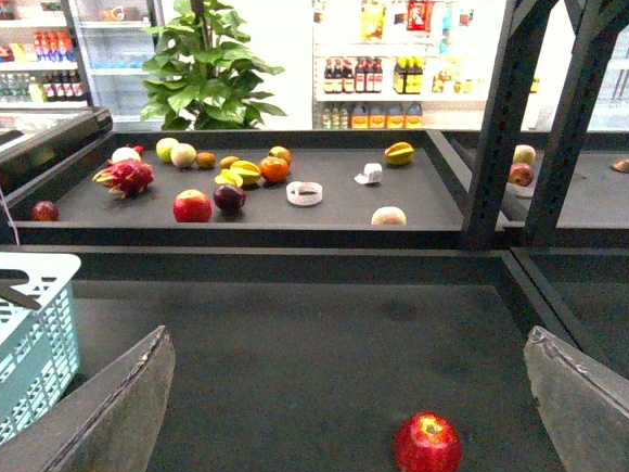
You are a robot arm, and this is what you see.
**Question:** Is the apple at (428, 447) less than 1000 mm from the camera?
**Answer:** Yes.

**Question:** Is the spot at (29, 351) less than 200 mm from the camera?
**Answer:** No.

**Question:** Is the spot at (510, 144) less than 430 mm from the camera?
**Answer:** No.

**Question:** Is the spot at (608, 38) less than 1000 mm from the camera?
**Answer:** Yes.

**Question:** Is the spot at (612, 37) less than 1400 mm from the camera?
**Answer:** Yes.

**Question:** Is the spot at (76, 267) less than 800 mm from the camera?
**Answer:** Yes.

